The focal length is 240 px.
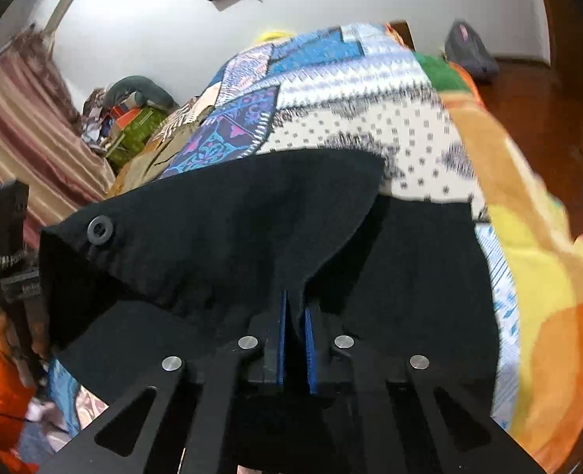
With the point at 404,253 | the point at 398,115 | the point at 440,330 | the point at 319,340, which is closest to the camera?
the point at 319,340

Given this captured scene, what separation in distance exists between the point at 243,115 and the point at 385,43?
30.4cm

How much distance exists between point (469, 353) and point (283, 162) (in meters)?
0.175

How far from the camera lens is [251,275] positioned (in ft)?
0.492

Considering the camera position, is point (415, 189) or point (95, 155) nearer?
point (415, 189)

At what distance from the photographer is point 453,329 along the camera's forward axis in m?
0.110

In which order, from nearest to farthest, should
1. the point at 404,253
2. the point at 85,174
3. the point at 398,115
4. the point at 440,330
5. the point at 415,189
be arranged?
the point at 440,330, the point at 404,253, the point at 415,189, the point at 398,115, the point at 85,174

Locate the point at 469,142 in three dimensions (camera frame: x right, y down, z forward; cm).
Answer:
(18.0, -9.5, 18.3)

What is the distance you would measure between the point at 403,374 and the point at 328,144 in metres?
0.233

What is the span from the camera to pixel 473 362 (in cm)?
9.2

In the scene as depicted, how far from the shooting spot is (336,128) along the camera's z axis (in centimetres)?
26.2

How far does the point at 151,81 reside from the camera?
52.58 inches

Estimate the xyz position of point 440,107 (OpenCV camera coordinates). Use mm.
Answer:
(178, -154, 219)

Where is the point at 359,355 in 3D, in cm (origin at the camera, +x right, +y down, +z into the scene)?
(2.1, 3.7, 6.8)

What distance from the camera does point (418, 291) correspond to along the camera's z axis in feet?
0.433

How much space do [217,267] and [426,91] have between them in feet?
1.052

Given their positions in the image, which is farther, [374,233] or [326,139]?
[326,139]

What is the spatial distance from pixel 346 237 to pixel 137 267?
0.139 meters

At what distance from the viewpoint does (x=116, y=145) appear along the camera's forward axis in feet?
4.540

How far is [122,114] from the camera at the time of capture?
52.50 inches

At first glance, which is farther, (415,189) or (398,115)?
(398,115)

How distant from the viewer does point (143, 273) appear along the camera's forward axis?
0.140 m

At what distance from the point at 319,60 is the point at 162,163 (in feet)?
1.351
